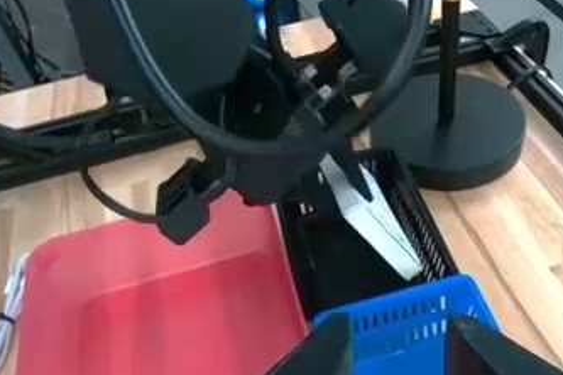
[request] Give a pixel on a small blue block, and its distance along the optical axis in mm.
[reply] The camera can't see the small blue block from here.
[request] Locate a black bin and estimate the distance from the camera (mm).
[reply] (323, 260), 425 mm
